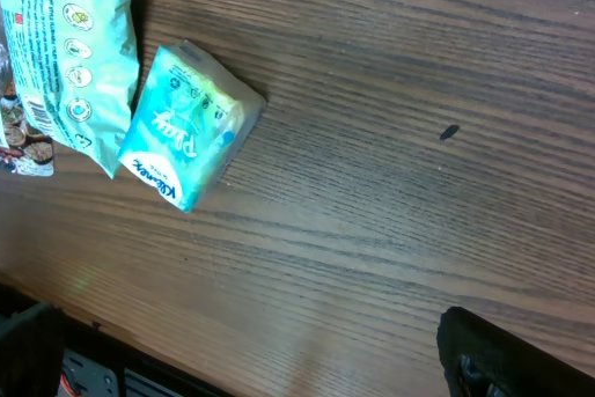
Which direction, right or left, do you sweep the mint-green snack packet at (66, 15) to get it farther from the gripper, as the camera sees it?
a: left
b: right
a
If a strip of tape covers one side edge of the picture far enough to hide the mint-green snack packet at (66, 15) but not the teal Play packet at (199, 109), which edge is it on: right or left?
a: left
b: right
a
